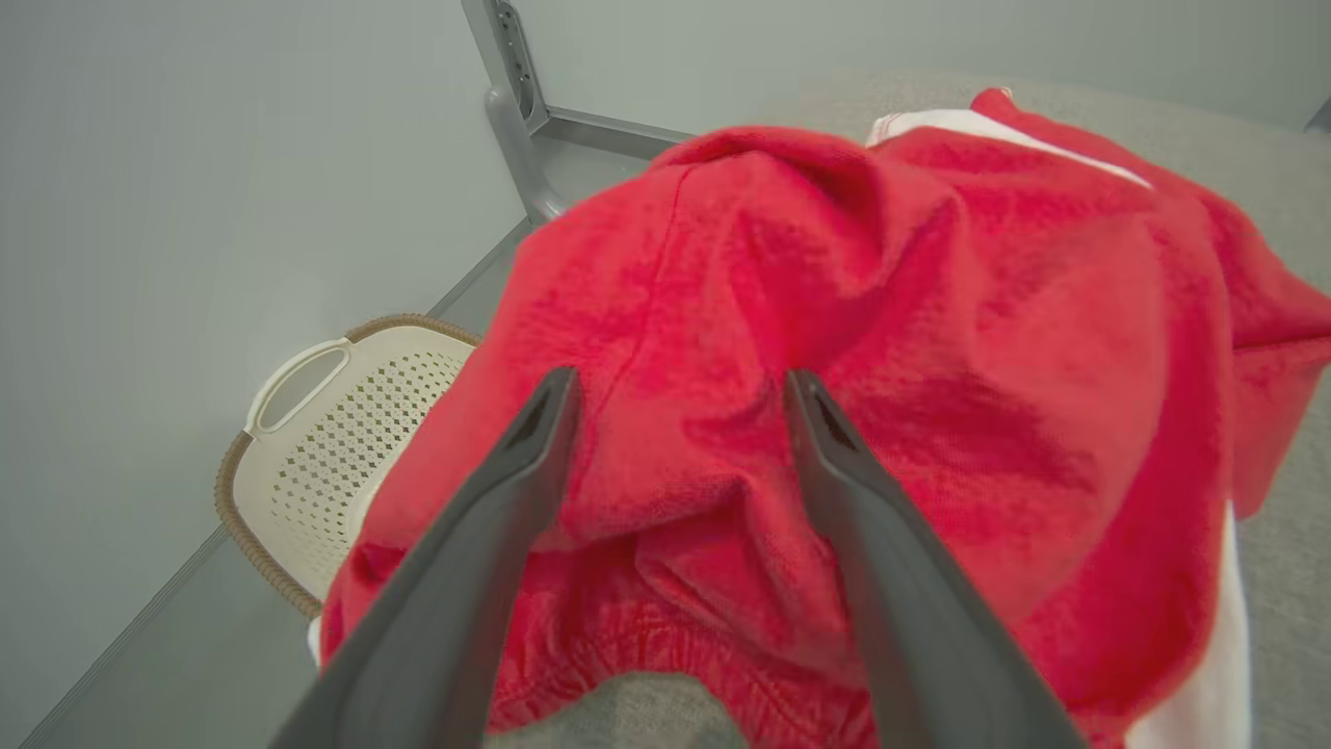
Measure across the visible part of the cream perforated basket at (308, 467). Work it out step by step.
Real size ≈ 24.8 cm
Endpoints: (253, 563), (398, 315)
Size in pixels = √((398 − 253)² + (563 − 315)²) = 287 px
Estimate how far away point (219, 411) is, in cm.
43.5
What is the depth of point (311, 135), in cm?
42.2
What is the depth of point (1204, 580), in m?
0.092
